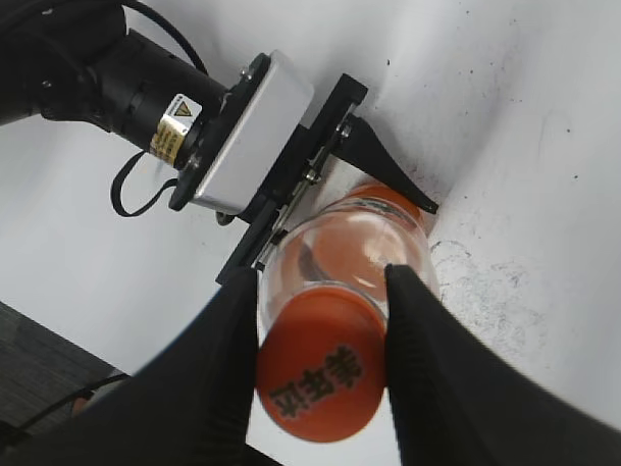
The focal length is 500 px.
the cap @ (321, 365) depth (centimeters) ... 10.6
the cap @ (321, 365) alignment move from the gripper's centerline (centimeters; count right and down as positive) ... -0.1, +0.2
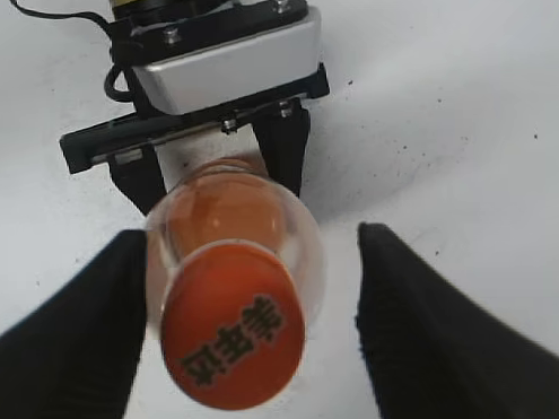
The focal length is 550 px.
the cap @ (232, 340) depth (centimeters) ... 10.5
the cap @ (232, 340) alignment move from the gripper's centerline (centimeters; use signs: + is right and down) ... -0.4, +0.1
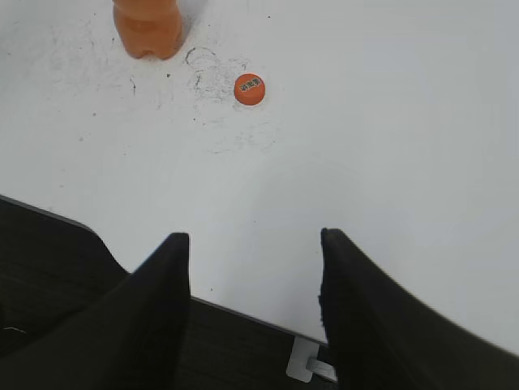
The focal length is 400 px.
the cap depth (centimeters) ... 36.8
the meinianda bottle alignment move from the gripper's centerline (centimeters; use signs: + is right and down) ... -9.0, -4.9
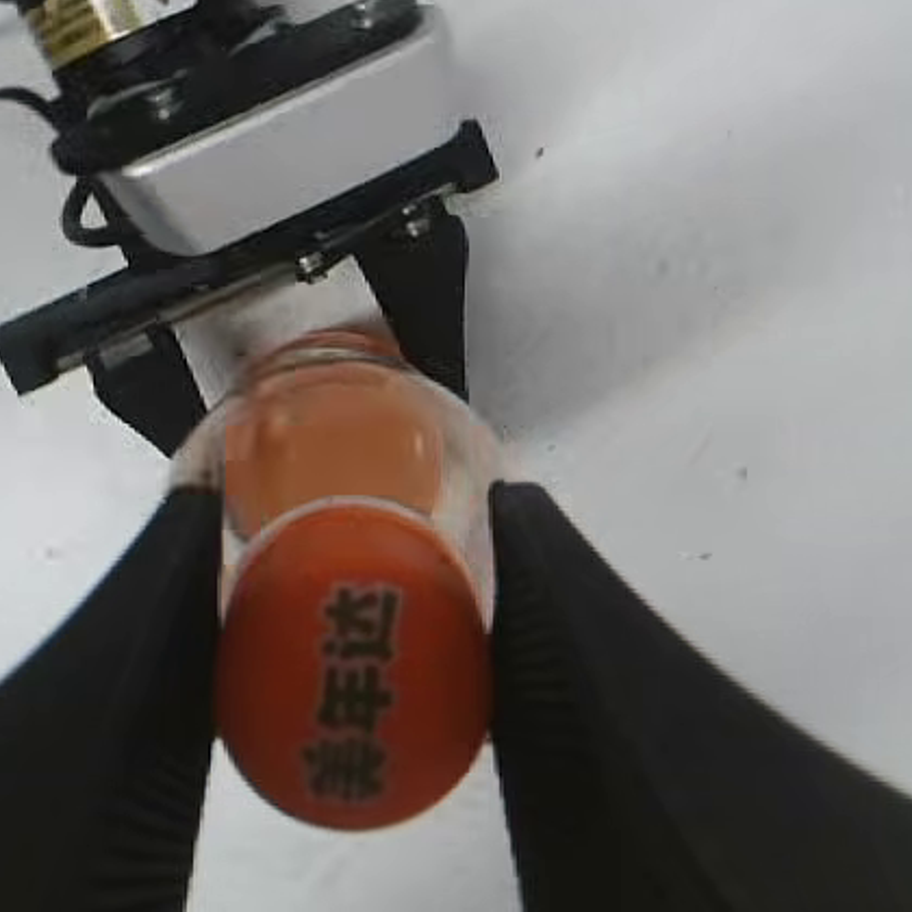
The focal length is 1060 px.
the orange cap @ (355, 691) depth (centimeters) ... 10.2
